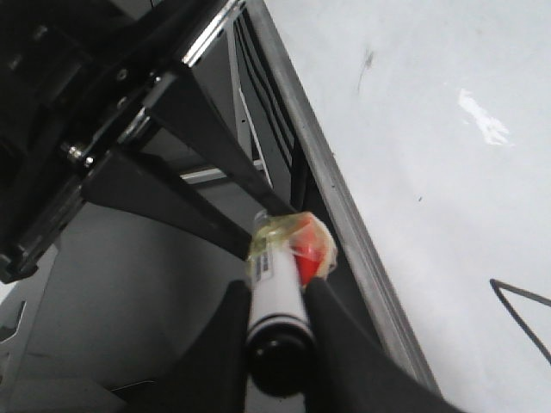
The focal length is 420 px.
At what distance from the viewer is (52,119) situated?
0.144 meters

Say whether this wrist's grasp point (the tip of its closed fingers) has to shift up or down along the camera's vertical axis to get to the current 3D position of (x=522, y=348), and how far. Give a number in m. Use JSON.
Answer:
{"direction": "down", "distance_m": 0.036}

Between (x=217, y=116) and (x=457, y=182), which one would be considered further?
(x=457, y=182)

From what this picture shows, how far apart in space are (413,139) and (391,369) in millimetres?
204

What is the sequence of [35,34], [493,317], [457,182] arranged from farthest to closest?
[457,182] → [493,317] → [35,34]

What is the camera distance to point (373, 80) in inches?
11.41

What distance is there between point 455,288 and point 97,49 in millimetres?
195

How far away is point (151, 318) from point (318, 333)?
964mm

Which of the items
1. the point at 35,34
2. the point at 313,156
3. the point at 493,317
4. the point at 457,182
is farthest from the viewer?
the point at 313,156

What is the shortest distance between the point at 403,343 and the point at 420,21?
198mm

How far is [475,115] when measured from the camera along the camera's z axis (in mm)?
231

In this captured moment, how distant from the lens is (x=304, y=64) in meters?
0.349

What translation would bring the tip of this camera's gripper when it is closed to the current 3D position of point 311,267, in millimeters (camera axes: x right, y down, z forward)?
(10, -9, 19)

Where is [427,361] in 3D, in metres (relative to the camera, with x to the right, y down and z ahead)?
(0.077, 0.085, 0.220)

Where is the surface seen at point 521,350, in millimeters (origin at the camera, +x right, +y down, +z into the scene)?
(109, 69, 192)

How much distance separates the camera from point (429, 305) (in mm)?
226

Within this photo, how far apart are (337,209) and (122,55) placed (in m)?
0.177

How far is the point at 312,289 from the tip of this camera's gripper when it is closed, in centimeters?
1.7

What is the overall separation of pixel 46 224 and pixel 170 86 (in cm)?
7.2

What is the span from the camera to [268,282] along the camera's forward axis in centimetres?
10.5

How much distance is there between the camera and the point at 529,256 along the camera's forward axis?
0.648ft

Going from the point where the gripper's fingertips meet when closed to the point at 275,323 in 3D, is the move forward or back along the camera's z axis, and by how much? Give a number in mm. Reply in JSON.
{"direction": "back", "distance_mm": 32}

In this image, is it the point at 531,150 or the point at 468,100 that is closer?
the point at 531,150

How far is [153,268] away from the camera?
3.411ft

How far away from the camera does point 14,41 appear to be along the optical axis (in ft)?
0.444

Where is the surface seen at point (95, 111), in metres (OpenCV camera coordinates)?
(-0.066, -0.031, 0.153)
